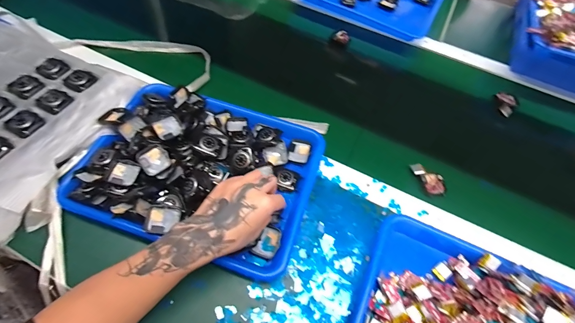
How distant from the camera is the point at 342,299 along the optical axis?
15.19 inches

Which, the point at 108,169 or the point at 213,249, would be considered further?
the point at 108,169

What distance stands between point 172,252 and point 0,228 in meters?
0.261

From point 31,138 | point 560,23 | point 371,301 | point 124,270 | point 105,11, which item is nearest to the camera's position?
point 124,270

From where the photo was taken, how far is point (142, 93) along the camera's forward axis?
500 millimetres

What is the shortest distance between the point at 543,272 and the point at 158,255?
0.477m

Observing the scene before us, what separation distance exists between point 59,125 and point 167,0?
0.771 meters

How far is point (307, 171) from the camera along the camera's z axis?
0.468 m

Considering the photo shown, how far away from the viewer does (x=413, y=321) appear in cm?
35.2

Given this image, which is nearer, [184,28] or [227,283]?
[227,283]

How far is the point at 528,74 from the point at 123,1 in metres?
1.077

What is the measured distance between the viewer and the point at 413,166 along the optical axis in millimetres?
494

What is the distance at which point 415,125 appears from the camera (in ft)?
2.825

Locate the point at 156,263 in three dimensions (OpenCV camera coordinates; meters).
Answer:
(-0.139, 0.108, 0.316)

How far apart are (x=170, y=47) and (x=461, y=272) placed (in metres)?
0.653

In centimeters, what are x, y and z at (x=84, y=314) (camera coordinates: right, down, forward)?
(-21.5, 16.1, 31.3)

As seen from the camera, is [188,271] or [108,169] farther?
[108,169]

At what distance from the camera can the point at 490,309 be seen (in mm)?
351

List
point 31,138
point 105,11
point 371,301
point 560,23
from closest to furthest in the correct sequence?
1. point 371,301
2. point 31,138
3. point 560,23
4. point 105,11

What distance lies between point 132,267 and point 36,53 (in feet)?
1.384

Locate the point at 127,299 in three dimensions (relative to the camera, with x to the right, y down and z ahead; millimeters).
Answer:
(-172, 148, 319)

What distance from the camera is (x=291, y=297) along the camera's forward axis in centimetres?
38.5

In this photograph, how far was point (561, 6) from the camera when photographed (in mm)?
627
